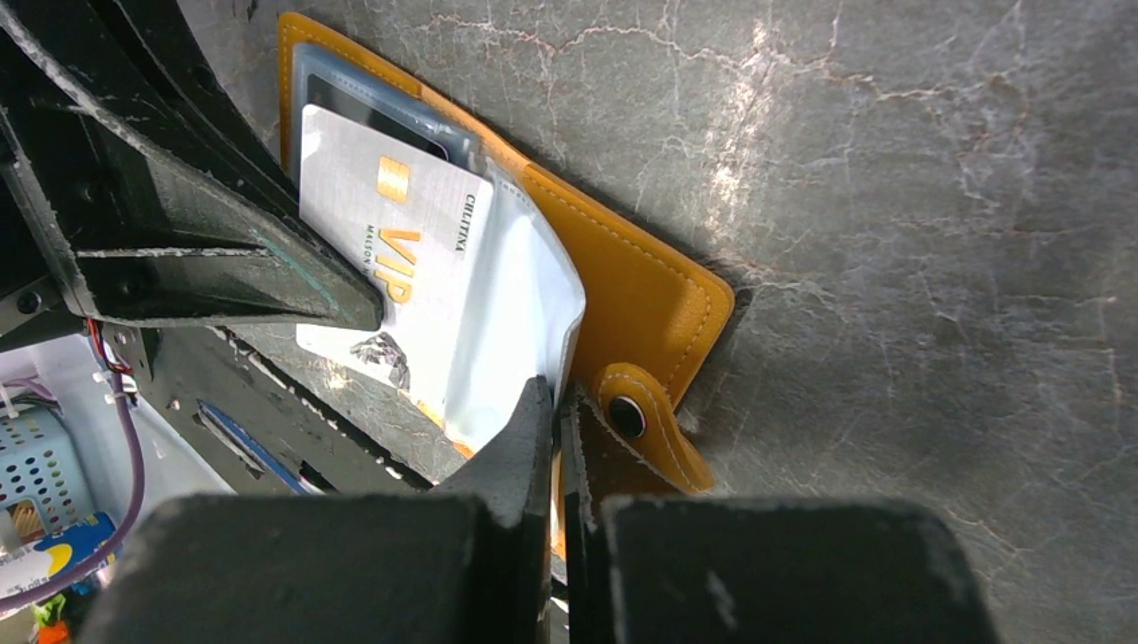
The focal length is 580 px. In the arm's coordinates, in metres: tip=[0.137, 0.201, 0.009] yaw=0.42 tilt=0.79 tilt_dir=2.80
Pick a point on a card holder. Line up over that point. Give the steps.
Card holder: pixel (662, 302)
Spot straight below the gripper: (578, 376)
Error right in the picture ≈ 0.026 m
Error up in the picture ≈ 0.028 m
Picture right, in the arm's axes = (cos(yaw), sin(yaw)) = (cos(0.42), sin(0.42)) = (0.913, 0.408)
Picture up, in the arm's axes = (-sin(yaw), cos(yaw)) = (-0.408, 0.913)
Move = error right × picture right + error up × picture up = 0.026 × (0.913, 0.408) + 0.028 × (-0.408, 0.913) = (0.012, 0.036) m
Goal = tip + move = (0.137, 0.201) + (0.012, 0.036) = (0.149, 0.237) m
Length of the move = √(0.012² + 0.036²) = 0.038 m
Lined up before moving (within 0.02 m)? 0.038 ≥ 0.02, so no
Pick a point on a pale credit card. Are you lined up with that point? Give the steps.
Pale credit card: pixel (392, 204)
Spot straight below the gripper: (578, 376)
Error right in the picture ≈ -0.047 m
Error up in the picture ≈ 0.044 m
Picture right, in the arm's axes = (cos(yaw), sin(yaw)) = (cos(0.42), sin(0.42)) = (0.913, 0.408)
Picture up, in the arm's axes = (-sin(yaw), cos(yaw)) = (-0.408, 0.913)
Move = error right × picture right + error up × picture up = -0.047 × (0.913, 0.408) + 0.044 × (-0.408, 0.913) = (-0.061, 0.021) m
Goal = tip + move = (0.137, 0.201) + (-0.061, 0.021) = (0.076, 0.222) m
Length of the move = √((-0.061)² + 0.021²) = 0.065 m
Lined up (within 0.02 m)? 0.065 ≥ 0.02, so no
